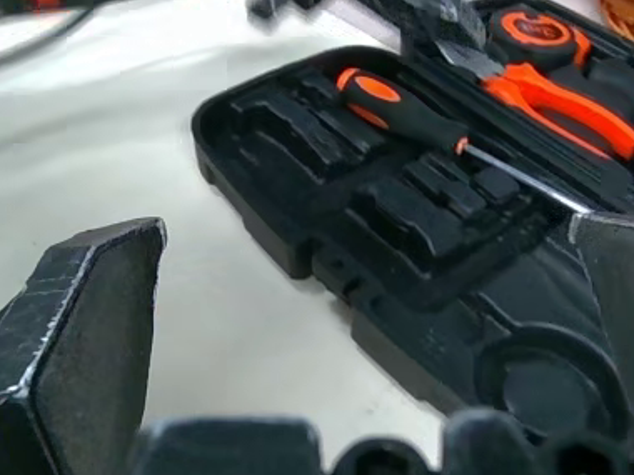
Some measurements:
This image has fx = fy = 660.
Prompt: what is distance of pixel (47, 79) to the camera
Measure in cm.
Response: The camera is 35.8 cm from pixel (47, 79).

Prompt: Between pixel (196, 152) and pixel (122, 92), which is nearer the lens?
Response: Closer: pixel (196, 152)

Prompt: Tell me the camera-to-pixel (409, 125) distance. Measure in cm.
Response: It's roughly 32.9 cm from the lens.

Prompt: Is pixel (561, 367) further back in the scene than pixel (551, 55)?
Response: No.

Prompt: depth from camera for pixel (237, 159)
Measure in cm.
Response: That's 30.5 cm.

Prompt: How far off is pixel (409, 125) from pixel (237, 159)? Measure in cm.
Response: Approximately 8.8 cm.

